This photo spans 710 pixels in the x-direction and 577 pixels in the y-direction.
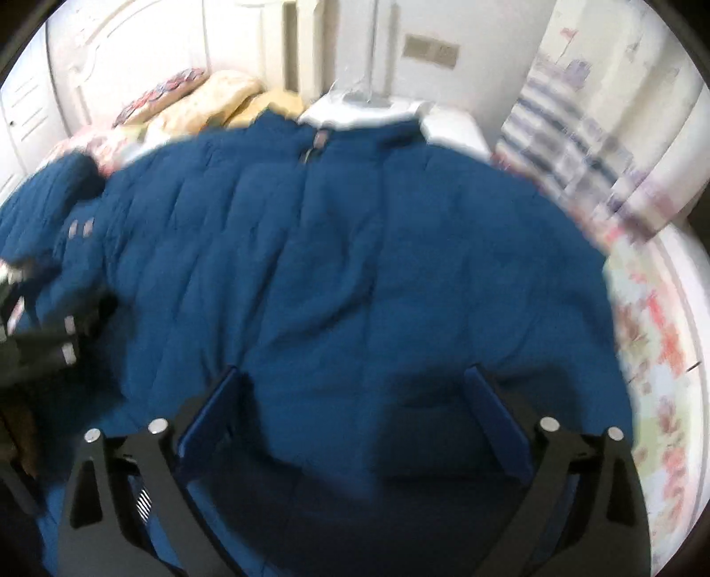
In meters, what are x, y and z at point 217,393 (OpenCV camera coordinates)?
(-0.050, 0.037, 0.087)

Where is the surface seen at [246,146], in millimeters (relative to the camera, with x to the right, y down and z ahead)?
(-104, -140, 224)

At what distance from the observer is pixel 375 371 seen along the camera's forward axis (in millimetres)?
113

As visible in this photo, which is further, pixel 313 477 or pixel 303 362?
pixel 303 362

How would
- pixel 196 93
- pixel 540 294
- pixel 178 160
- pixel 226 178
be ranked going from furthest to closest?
pixel 196 93 → pixel 178 160 → pixel 226 178 → pixel 540 294

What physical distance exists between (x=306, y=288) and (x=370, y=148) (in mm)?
147

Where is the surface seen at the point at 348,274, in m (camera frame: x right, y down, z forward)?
(-0.003, -0.009, 0.138)

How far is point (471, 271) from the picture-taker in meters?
0.141

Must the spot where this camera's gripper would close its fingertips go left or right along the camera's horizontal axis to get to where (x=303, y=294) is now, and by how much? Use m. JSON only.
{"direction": "left", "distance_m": 0.026}

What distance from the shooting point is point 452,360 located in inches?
4.51

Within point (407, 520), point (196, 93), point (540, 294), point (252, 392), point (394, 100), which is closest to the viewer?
point (407, 520)

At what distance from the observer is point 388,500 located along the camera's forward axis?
0.275ft

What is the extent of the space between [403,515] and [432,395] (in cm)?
5.4

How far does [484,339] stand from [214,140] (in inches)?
11.81

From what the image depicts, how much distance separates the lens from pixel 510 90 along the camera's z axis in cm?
62.1

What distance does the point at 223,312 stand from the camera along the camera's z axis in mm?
127

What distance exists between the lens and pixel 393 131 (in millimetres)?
218

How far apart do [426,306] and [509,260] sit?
2.53 inches

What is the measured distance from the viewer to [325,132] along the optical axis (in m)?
0.225

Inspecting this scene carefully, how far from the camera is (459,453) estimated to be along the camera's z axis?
9.2 cm

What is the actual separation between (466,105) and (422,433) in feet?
3.270

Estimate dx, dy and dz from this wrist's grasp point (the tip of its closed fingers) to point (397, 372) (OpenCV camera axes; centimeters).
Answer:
(1.7, -0.2, -1.7)

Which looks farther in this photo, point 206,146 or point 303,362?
point 206,146

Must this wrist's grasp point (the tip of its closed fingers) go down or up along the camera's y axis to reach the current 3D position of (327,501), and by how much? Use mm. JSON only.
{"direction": "down", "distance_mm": 46}

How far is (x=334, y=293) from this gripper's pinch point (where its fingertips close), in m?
0.037

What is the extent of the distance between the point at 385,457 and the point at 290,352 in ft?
0.199

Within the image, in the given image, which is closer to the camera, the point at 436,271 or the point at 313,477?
the point at 313,477
